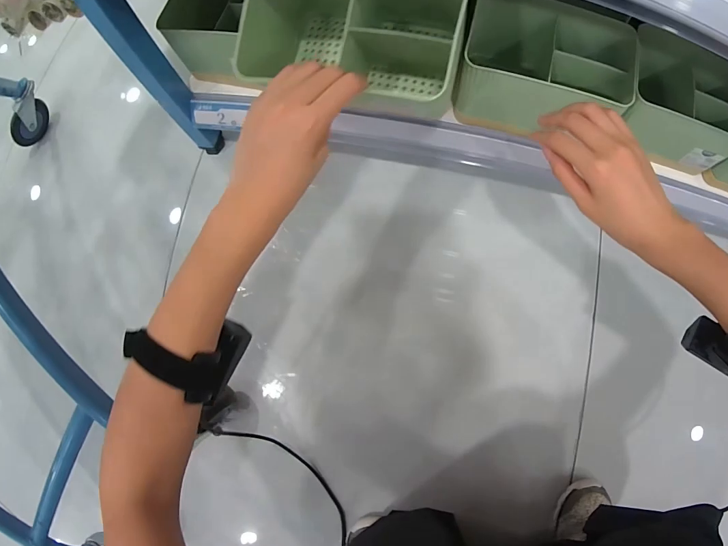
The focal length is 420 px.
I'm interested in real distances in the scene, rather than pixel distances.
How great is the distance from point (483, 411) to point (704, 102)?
467 millimetres

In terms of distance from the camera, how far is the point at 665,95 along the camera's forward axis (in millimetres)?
368

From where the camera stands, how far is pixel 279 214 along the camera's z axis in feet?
0.88

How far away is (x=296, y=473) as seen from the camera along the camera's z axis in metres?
0.50

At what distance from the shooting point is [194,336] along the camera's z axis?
254 mm

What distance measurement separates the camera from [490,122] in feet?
1.32

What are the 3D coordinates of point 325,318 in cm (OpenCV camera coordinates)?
(-5.0, 5.8, 53.6)

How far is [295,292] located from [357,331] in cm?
9.6

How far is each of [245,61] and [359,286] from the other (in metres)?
0.32

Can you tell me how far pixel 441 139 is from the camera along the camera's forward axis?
1.446 feet

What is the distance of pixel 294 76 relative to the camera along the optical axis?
248mm

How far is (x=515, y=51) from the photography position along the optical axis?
15.60 inches

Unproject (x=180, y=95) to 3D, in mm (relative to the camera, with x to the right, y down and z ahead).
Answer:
(-236, -208, 448)

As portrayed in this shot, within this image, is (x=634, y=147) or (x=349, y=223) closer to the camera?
(x=634, y=147)

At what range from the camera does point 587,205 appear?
0.27 metres

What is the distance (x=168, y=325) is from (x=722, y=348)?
1.300 feet

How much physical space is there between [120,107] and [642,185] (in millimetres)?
795

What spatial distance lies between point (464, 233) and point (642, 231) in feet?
1.00

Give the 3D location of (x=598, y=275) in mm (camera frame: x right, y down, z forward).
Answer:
(323, 4, 517)
